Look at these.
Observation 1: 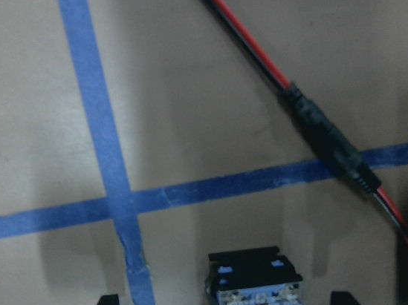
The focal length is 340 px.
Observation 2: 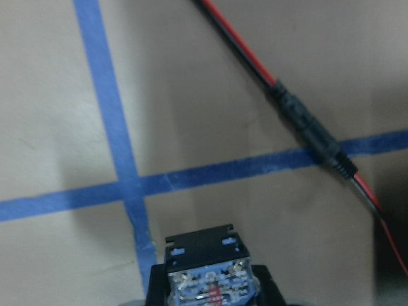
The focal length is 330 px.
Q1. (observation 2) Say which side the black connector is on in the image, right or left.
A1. Right

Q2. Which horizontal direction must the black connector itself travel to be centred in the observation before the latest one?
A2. Left

